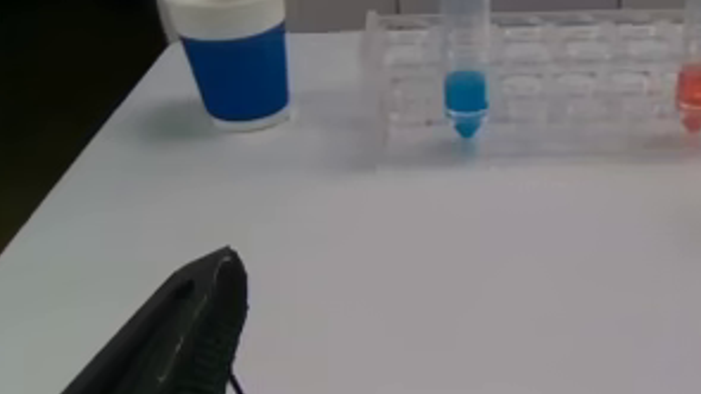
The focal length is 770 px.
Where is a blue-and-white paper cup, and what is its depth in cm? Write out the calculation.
Position in the image: (224, 3)
Endpoints: (186, 51), (283, 47)
Size in pixels = √((283 − 186)² + (51 − 47)²) = 97 px
True size ≈ 6.3 cm
Distance from the camera = focal length × true size / size in pixels = 770 × 6.3 / 97 = 50.0 cm
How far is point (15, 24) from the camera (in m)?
2.916
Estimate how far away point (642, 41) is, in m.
0.488
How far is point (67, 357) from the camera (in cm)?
36.2
